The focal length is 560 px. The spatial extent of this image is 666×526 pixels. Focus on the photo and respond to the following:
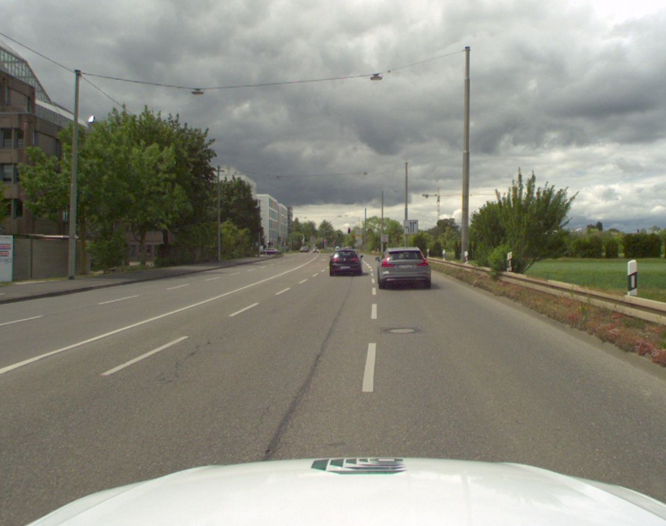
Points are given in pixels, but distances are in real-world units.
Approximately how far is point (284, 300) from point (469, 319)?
6532 millimetres

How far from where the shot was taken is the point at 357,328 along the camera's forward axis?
10.4 metres

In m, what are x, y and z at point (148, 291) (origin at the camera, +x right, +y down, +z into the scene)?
(-7.09, 1.06, 22.10)

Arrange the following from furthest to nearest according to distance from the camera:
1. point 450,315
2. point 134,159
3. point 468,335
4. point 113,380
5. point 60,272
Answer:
point 134,159 > point 60,272 > point 450,315 > point 468,335 > point 113,380

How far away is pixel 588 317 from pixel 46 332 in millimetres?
9738

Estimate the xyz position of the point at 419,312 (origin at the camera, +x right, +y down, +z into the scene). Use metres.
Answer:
(1.98, 1.09, 12.68)

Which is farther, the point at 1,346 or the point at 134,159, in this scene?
the point at 134,159

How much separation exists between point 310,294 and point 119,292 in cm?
823

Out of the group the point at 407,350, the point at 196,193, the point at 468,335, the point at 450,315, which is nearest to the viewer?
the point at 407,350

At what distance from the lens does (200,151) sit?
54896 mm

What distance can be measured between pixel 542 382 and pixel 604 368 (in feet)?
3.76

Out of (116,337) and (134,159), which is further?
(134,159)

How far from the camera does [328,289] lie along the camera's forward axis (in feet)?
65.4

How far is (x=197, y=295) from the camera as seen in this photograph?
18.6 meters

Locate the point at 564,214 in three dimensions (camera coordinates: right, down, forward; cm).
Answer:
(694, -142, 1648)

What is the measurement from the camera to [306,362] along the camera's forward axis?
7.50 metres

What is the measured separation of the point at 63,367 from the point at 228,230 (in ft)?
198

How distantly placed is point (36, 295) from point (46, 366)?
44.6 ft

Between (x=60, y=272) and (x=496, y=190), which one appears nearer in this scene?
(x=496, y=190)

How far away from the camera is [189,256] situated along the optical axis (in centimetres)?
5238

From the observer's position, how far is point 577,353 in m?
7.49

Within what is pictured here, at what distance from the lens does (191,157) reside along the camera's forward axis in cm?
5564

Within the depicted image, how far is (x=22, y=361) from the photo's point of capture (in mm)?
7873
